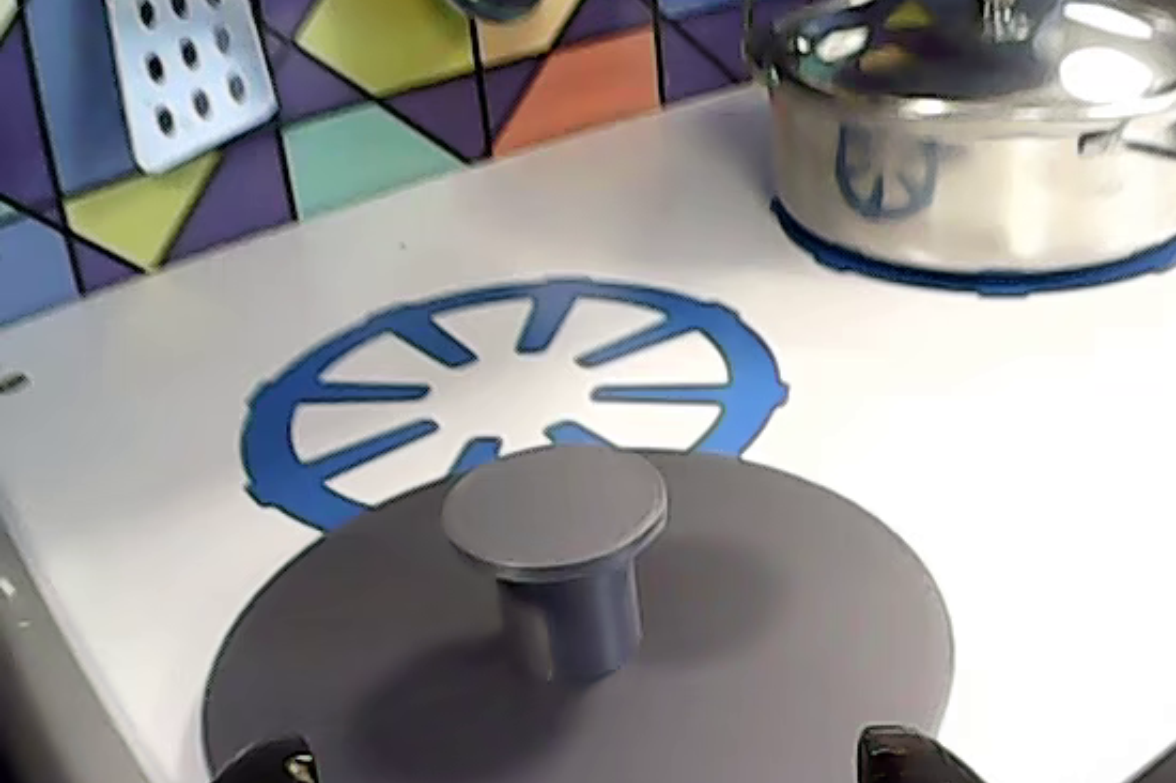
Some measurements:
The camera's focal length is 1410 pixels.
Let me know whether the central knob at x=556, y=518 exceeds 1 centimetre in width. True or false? True
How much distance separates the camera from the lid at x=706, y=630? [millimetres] 176 millimetres
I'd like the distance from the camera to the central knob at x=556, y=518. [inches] 6.3 inches
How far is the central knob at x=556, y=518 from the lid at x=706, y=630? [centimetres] 2.7 centimetres
